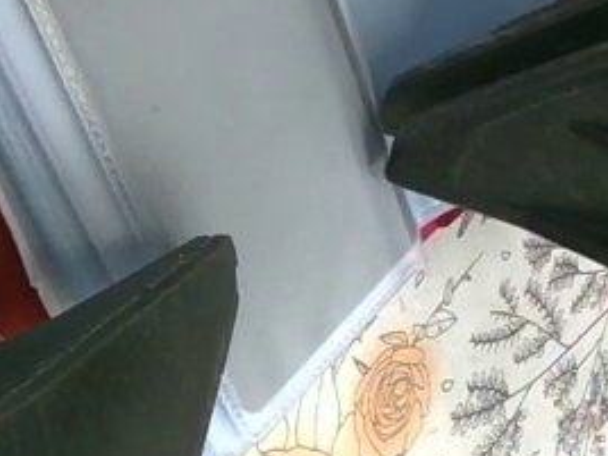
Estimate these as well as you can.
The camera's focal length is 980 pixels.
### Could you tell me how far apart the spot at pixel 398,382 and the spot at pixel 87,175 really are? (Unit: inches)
3.9

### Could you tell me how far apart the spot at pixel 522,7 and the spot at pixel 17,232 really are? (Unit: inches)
5.1

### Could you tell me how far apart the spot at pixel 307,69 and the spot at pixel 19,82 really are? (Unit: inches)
2.2

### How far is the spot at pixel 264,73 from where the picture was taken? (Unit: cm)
17.3

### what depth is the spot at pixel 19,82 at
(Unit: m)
0.141

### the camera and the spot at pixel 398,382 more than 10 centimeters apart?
yes

